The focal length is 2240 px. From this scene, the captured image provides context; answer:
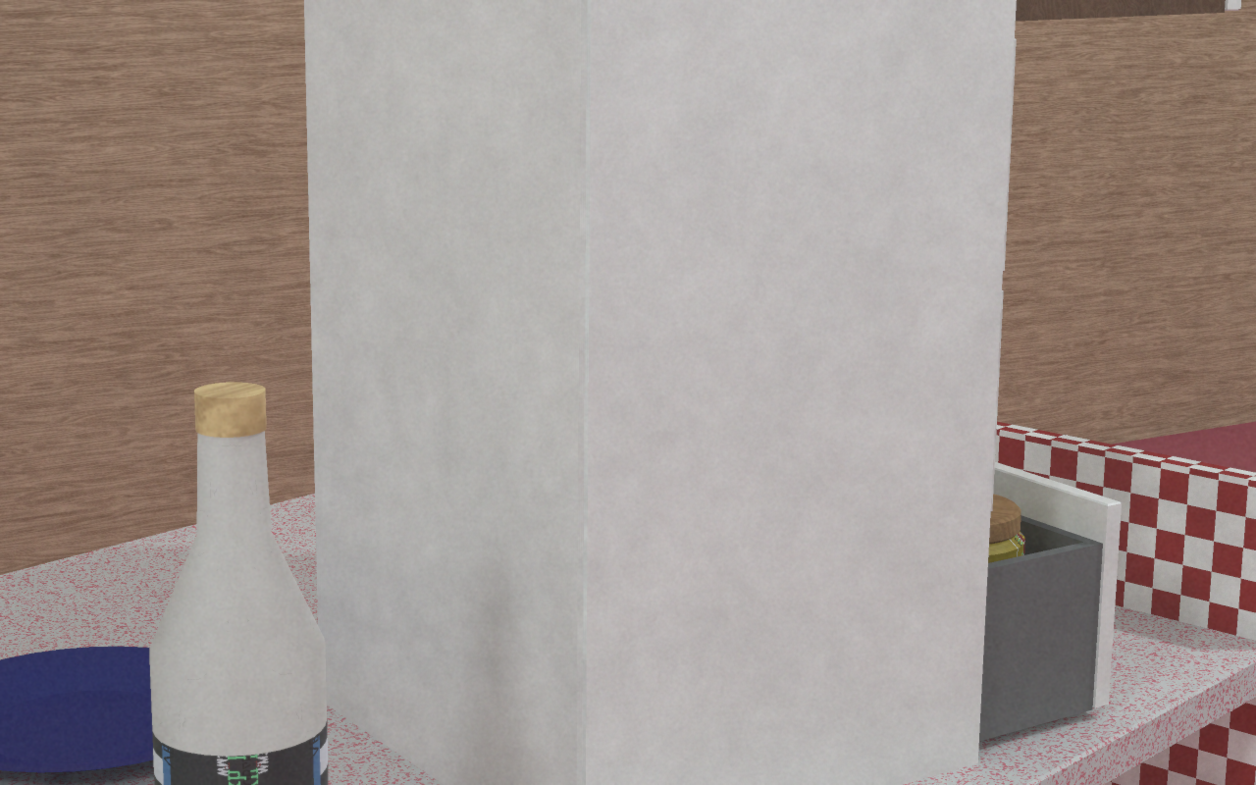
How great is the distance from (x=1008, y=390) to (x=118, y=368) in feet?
6.547

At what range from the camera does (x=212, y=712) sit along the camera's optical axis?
951 millimetres

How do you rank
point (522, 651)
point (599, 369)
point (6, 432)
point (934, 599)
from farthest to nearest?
point (6, 432) > point (934, 599) > point (522, 651) > point (599, 369)

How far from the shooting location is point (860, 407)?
1.231 m

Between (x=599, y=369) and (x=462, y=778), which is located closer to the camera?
(x=599, y=369)

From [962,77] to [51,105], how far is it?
9.042 feet

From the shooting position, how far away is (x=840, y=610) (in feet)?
4.110

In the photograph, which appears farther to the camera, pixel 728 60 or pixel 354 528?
pixel 354 528

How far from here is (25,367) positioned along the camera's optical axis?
3.786 metres

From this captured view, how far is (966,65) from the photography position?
122.5 cm

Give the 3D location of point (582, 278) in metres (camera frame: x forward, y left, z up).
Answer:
(1.115, 0.023, 0.057)

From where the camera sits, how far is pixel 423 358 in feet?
4.129

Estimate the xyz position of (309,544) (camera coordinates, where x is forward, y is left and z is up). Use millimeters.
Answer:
(1753, 249, -118)

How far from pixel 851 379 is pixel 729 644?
0.158 m

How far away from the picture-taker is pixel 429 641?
1.294m

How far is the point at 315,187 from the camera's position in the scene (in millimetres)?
1345

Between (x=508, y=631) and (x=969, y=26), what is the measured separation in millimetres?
413
